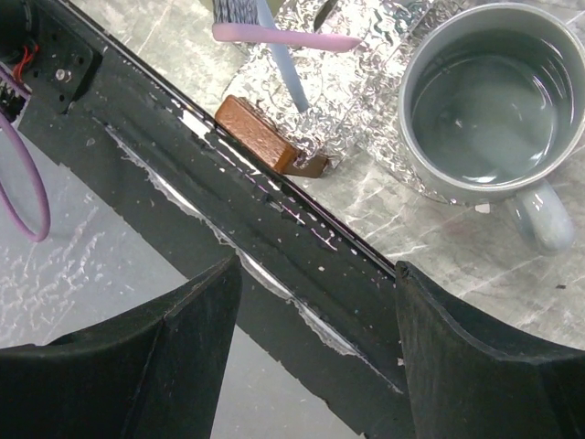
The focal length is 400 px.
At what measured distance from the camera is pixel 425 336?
0.095 metres

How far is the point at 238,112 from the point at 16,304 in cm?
35.4

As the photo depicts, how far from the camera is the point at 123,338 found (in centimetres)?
7.7

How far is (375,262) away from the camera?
0.298m

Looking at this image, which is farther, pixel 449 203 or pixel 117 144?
pixel 117 144

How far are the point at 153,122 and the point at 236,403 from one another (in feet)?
0.845

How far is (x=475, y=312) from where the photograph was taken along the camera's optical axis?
90 millimetres

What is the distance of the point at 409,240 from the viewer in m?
0.288

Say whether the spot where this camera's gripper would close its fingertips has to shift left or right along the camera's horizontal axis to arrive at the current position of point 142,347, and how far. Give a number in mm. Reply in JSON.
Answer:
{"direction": "left", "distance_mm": 37}

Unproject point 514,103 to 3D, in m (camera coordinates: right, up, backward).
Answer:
(0.145, 0.076, -0.245)

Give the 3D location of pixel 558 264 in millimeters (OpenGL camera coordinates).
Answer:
(179, -31, -251)

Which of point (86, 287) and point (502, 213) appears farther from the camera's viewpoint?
point (86, 287)

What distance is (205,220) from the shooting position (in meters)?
0.347

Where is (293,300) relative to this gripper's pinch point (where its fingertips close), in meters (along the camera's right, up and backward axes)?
(-0.007, -0.047, -0.170)

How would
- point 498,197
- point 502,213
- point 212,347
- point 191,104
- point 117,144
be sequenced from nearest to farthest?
point 212,347 → point 498,197 → point 502,213 → point 191,104 → point 117,144

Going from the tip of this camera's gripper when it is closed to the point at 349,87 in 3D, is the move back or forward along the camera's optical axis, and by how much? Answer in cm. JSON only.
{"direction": "forward", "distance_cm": 9.4}

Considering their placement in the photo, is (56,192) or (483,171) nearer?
(483,171)

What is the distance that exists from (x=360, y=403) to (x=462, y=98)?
0.781 ft

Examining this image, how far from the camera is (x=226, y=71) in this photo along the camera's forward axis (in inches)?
13.28

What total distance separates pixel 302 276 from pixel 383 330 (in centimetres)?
7.6

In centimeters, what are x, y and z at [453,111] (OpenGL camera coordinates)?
(11.0, 7.4, -26.0)

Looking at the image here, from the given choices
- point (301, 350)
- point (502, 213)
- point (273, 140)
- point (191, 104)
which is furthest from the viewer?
point (191, 104)

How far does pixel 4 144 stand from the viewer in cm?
43.3

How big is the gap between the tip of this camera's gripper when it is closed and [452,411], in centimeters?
8.1

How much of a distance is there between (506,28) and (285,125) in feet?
0.436

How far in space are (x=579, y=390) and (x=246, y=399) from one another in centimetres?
33.9

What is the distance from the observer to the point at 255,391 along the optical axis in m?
0.340
